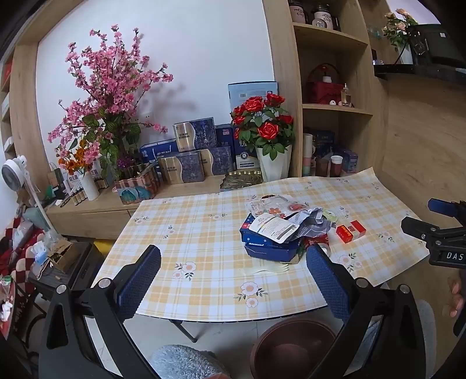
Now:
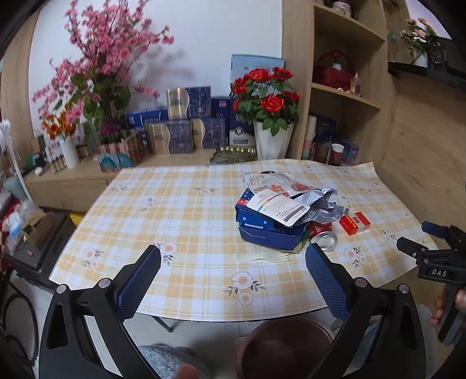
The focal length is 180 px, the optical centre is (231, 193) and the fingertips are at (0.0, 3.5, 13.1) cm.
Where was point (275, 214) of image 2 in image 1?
[270, 234]
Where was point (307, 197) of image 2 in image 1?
[298, 217]
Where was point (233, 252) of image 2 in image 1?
[242, 267]
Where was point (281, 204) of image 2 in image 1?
[275, 225]
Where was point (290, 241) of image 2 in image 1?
[286, 255]
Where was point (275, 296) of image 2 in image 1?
[276, 300]
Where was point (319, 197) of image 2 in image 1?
[307, 216]
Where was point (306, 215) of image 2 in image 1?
[298, 232]
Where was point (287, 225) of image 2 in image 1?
[280, 242]
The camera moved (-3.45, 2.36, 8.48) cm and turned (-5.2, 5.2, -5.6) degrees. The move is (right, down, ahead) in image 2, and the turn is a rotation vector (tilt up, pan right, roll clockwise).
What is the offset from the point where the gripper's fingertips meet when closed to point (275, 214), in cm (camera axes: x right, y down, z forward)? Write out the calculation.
Match in image 1: (270, 234)
Lens distortion: small
Corrected for the turn = (270, 234) rotated by (5.2, -5.2, 5.6) degrees = (249, 219)
Parallax in x = 249 − 275 = -26 px
Pixels from centre = 249 − 231 = 18 px
Depth = (focal length × move right − pixels from centre × move ahead) / parallax = (180 × (-3.45) − 18 × 8.48) / (-26) = (-621 − 152.64) / (-26) = -773.64 / (-26) = 29.8 cm
Right of the camera ≈ 7.5 cm
Down from the camera ≈ 3.5 cm
Offset = (right, down, depth) − fingertips = (7.5, 3.5, 29.8) − (0.0, 3.5, 13.1) = (7.5, 0.0, 16.7) cm
Between the fingers? no
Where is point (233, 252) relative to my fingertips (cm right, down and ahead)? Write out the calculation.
Match in image 1: (242, 267)
Lens distortion: small
Corrected for the turn = (242, 267) rotated by (5.2, -5.2, 5.6) degrees = (219, 248)
Parallax in x = 219 − 233 = -14 px
Pixels from centre = 219 − 231 = -12 px
Depth = (focal length × move right − pixels from centre × move ahead) / parallax = (180 × (-3.45) − (-12) × 8.48) / (-14) = (-621 − (-101.76)) / (-14) = -519.24 / (-14) = 37.1 cm
Right of the camera ≈ 0.4 cm
Down from the camera ≈ 12.7 cm
Offset = (right, down, depth) − fingertips = (0.4, 12.7, 37.1) − (0.0, 3.5, 13.1) = (0.4, 9.2, 24.0) cm
Between the fingers? no
